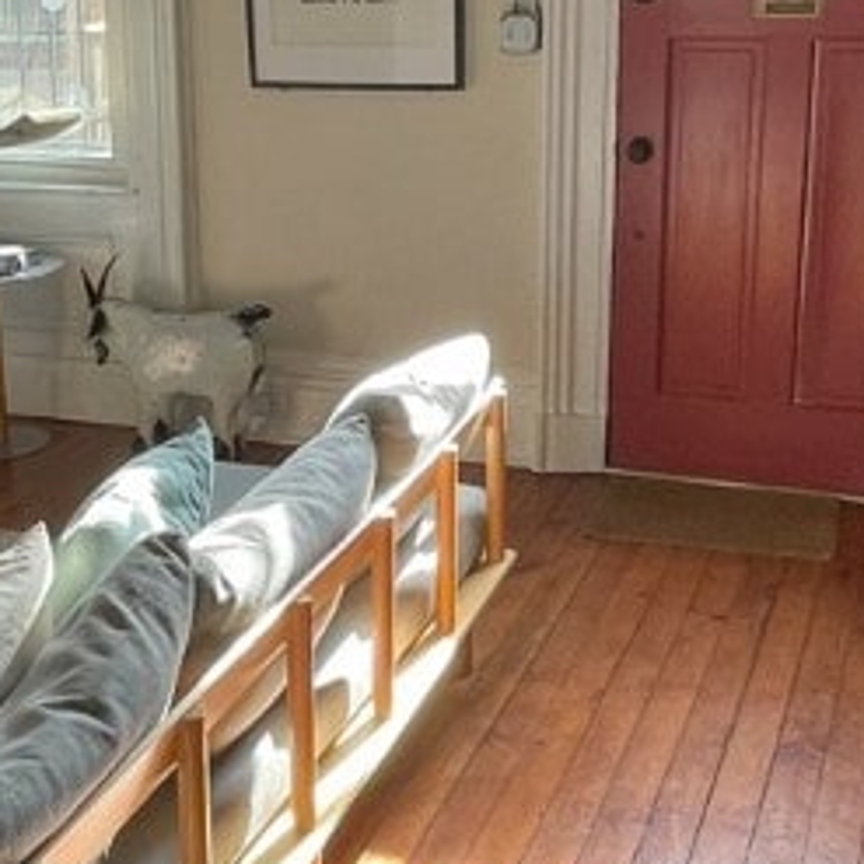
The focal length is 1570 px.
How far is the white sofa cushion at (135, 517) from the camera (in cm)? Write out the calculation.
Endpoints: (207, 426), (50, 635)
Real size ≈ 37.9 cm
Size in the image = √((207 − 50)² + (635 − 426)²) = 261 px
Depth = focal length × real size / size in the image = 1570 × 37.9 / 261 = 228.0 cm
